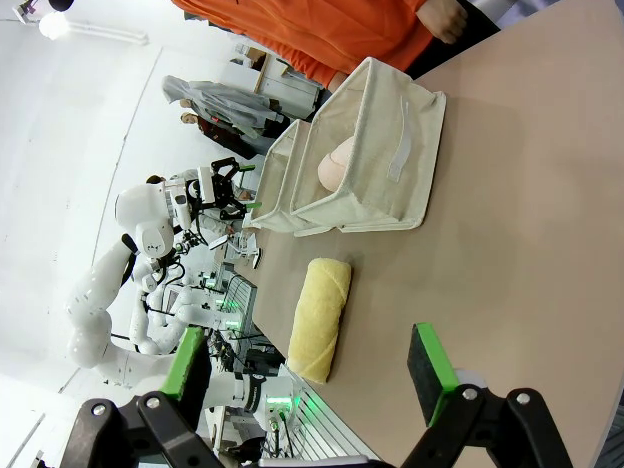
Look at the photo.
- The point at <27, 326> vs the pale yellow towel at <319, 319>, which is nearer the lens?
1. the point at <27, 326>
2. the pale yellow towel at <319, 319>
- 2.
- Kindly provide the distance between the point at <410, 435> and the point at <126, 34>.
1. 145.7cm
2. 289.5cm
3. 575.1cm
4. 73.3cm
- 3.
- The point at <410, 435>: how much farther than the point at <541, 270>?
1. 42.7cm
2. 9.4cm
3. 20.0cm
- 2.
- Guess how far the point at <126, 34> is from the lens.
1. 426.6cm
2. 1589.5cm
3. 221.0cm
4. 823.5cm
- 1.
